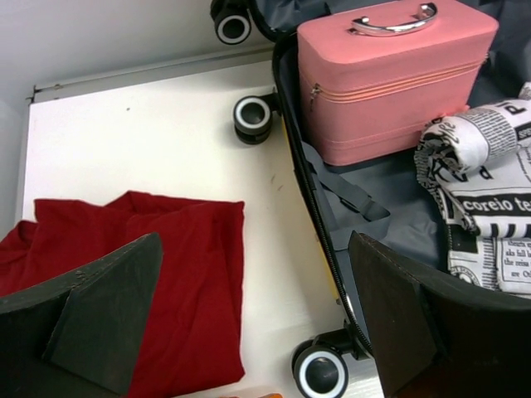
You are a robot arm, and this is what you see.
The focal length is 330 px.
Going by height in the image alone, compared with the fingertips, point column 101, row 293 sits lower.
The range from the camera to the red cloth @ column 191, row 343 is 35.7 centimeters.
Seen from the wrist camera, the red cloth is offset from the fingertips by 7.8 centimeters to the left.
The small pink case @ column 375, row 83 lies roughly 26.0 centimeters from the fingertips.
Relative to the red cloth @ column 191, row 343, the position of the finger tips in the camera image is higher.
